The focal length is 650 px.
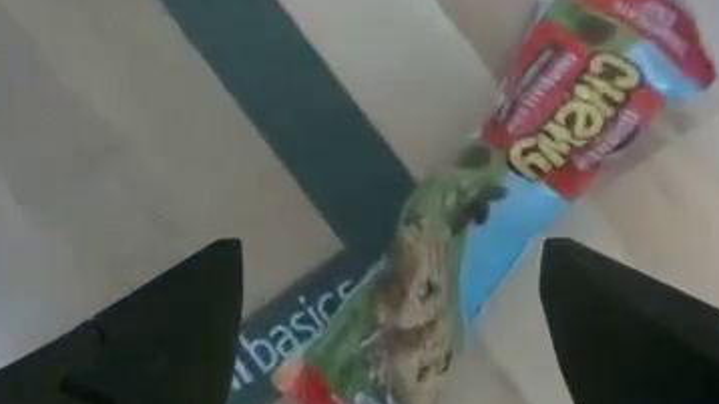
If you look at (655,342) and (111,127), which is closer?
(655,342)

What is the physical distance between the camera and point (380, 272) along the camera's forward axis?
16.1 cm

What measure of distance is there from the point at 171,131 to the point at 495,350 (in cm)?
10.7

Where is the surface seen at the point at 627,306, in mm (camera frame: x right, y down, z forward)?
(33, 13, 83)

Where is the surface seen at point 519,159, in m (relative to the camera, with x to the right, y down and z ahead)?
(0.034, -0.009, 0.142)

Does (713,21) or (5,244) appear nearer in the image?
(713,21)

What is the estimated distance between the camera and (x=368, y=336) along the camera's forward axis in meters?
0.156

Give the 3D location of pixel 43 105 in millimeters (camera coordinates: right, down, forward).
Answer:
(-91, -28, 181)

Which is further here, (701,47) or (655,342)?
(701,47)

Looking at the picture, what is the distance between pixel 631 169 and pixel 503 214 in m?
0.040

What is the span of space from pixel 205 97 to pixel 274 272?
5.2cm

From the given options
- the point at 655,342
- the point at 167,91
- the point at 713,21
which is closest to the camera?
the point at 655,342

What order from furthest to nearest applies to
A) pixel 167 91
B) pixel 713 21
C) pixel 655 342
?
pixel 167 91 > pixel 713 21 > pixel 655 342

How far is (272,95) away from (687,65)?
0.098 metres

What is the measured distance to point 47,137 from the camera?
0.183m

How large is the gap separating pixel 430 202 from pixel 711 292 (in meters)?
0.076

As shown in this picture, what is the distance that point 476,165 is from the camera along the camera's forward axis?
147 millimetres

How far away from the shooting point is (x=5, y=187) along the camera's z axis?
18.9 centimetres

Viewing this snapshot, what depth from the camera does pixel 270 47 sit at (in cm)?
16.8

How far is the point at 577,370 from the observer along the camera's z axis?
9.7cm

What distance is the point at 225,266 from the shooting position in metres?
0.095

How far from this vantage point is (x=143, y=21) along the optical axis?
171mm
